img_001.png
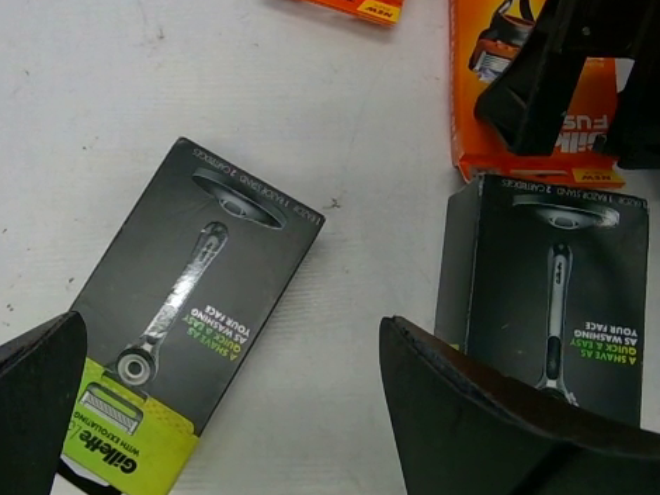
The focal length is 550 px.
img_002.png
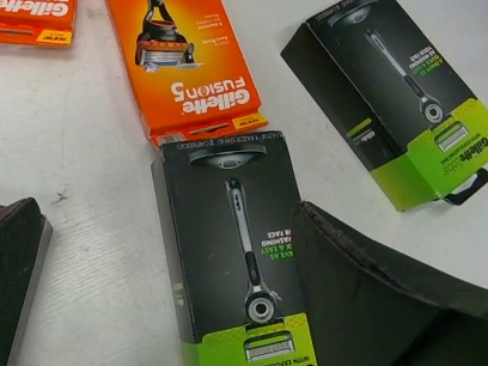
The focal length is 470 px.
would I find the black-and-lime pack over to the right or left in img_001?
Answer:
left
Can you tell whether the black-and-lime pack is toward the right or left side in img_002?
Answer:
right
